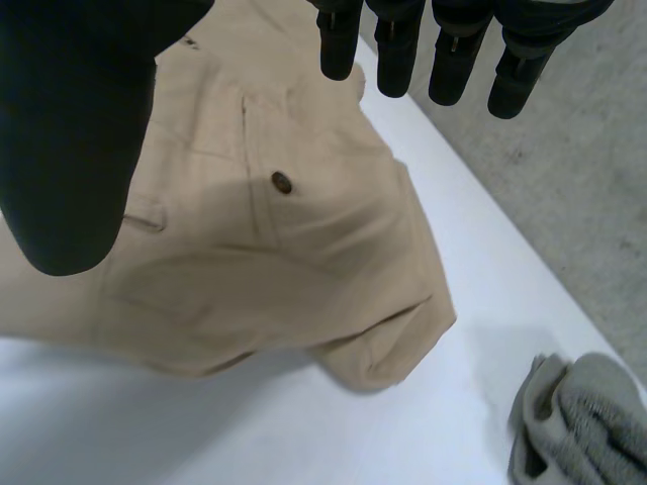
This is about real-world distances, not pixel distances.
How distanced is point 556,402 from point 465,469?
106 mm

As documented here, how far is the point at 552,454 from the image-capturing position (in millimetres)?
297

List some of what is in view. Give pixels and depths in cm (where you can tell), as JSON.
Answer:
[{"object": "grey cloth", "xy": [576, 425], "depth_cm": 30.2}, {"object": "beige shorts", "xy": [254, 263]}]

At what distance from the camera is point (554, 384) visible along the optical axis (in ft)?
1.276

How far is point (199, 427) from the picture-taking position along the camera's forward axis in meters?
0.201

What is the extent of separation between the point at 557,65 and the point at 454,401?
533mm

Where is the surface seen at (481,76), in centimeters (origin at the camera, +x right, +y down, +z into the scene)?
(26.8, -27.0, 65.6)

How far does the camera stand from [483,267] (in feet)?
1.639

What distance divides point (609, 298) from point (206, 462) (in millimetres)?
652

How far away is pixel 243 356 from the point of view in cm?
23.2

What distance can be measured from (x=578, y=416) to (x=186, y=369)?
0.966ft

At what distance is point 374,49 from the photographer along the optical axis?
763 millimetres

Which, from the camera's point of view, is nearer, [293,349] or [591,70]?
[293,349]

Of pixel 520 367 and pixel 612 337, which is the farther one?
pixel 612 337

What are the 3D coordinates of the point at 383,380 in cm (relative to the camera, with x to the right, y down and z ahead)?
(4.4, 9.7, 27.2)

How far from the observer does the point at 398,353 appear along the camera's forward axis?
0.916 ft

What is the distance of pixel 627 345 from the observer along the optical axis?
607 millimetres

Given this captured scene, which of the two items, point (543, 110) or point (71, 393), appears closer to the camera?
point (71, 393)
